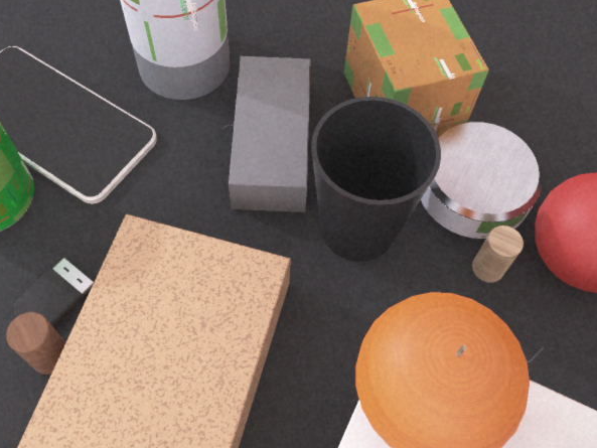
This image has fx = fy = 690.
viewer distance to the phone @ (63, 125) ... 20.8 inches
the spot at pixel (190, 402) z-depth ... 15.7 inches
measured depth of the plug @ (54, 293) ... 18.3 inches
the can @ (482, 179) camera range ... 19.1 inches
nearer item, the spot at pixel (451, 146) vs the spot at pixel (427, 149) ... the spot at pixel (427, 149)
lens-to-cup @ (370, 167) distance ... 19.0 inches
dist the cup @ (370, 167) to the spot at pixel (588, 204) ... 5.6 inches
